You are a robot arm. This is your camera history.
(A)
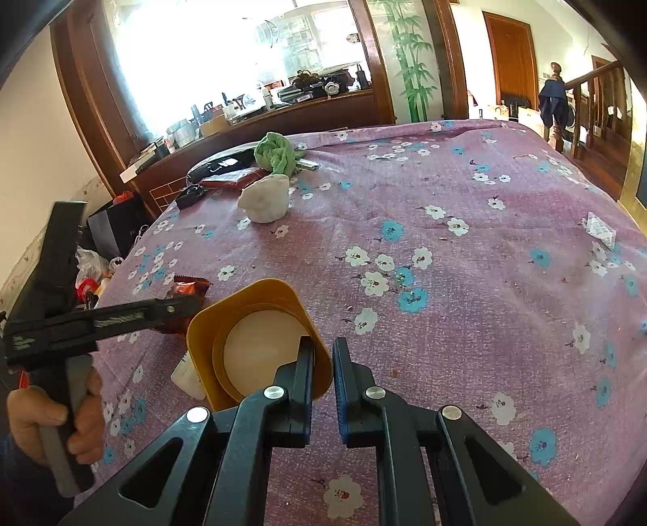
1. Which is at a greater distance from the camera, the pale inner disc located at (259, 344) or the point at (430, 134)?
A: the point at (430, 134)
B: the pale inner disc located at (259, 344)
A
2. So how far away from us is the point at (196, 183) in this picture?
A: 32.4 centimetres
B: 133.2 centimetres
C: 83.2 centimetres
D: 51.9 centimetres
D
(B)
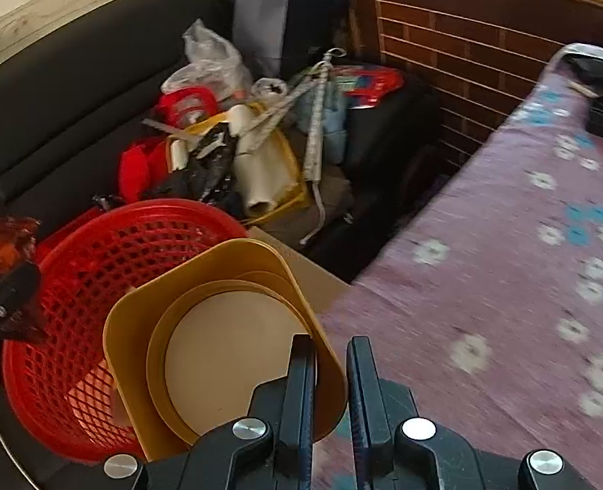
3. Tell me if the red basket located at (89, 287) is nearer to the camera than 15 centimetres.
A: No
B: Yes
A
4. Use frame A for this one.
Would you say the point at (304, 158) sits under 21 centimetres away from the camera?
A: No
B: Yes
A
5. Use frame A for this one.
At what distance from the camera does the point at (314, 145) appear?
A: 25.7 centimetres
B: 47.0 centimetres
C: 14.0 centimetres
B
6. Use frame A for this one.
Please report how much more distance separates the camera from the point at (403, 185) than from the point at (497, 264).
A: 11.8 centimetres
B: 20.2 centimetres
A
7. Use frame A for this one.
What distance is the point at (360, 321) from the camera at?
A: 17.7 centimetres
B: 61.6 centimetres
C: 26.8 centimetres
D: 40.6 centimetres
A
